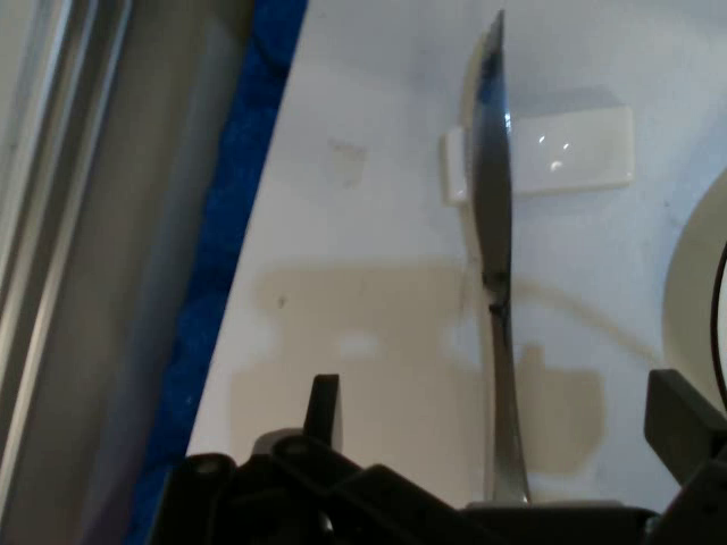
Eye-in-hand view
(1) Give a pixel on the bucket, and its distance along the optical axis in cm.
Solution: I can't see the bucket here.
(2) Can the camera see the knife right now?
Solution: yes
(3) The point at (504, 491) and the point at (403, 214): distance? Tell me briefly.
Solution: The vector from the point at (504, 491) to the point at (403, 214) has a length of 12.8cm.
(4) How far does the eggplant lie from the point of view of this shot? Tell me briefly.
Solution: I can't see the eggplant here.
